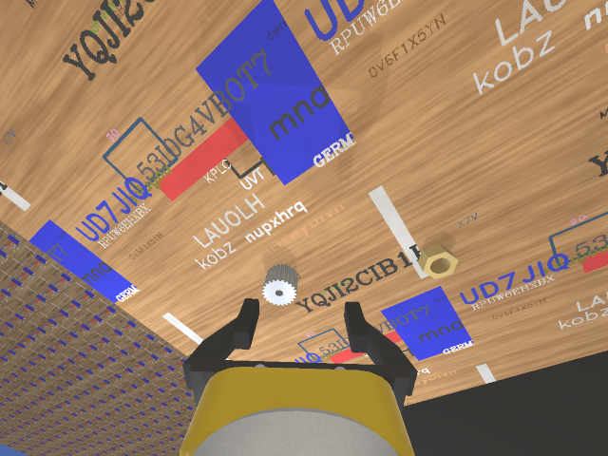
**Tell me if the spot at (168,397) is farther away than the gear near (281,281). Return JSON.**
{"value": true}

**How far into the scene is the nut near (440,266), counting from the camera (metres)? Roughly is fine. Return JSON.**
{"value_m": 0.22}

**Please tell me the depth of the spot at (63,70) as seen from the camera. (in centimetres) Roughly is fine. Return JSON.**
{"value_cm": 17}

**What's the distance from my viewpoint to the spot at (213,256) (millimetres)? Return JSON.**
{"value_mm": 237}

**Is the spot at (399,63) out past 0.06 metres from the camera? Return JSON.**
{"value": true}

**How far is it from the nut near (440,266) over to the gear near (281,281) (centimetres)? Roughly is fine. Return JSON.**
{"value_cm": 14}

